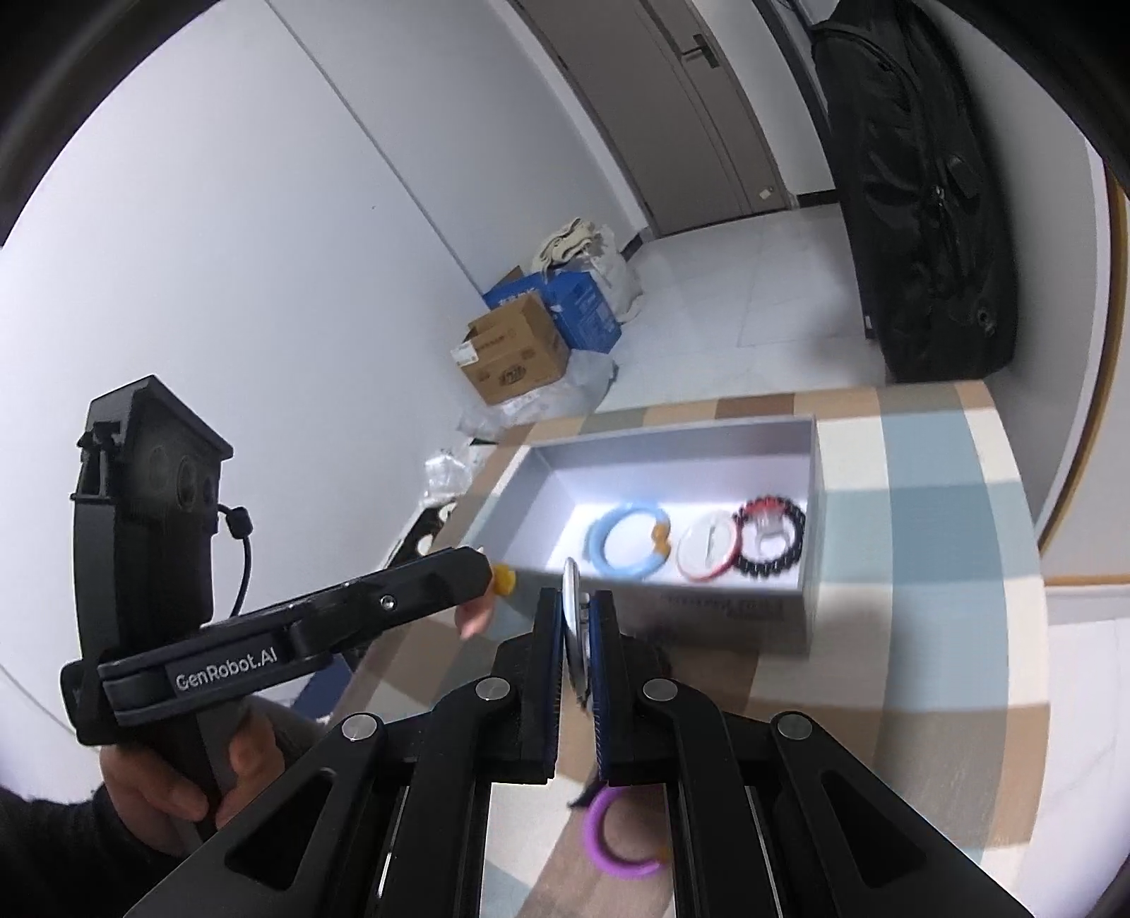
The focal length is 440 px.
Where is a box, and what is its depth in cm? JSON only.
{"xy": [512, 352], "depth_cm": 114.5}
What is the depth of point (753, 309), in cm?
122.9
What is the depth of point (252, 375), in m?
0.782
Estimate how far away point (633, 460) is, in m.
0.264
